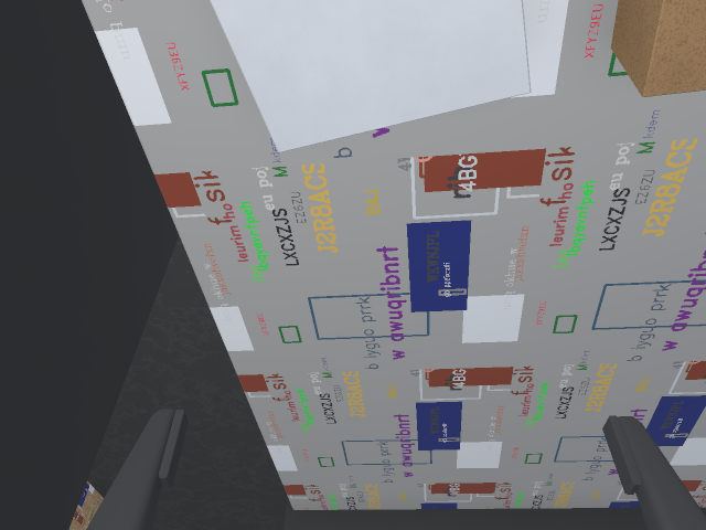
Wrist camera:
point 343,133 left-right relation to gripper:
left
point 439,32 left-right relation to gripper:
right
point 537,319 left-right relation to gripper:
right
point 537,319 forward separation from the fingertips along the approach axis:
28.7 cm
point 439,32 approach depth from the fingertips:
22.9 cm
